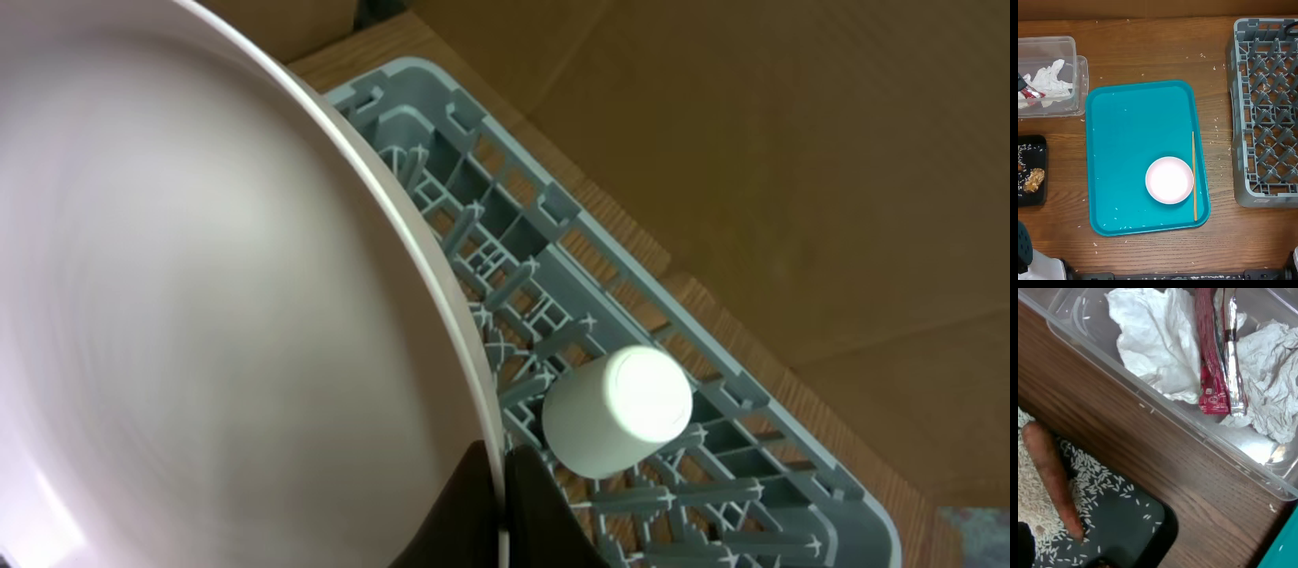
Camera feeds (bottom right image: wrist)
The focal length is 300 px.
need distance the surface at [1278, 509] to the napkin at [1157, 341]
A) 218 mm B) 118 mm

A

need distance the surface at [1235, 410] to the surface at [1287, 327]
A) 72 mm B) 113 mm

B

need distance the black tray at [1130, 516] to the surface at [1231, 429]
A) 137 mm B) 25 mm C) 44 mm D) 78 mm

A

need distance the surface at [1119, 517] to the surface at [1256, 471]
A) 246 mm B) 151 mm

B

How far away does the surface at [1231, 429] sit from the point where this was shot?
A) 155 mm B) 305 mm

B

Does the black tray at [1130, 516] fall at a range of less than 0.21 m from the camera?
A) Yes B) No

B

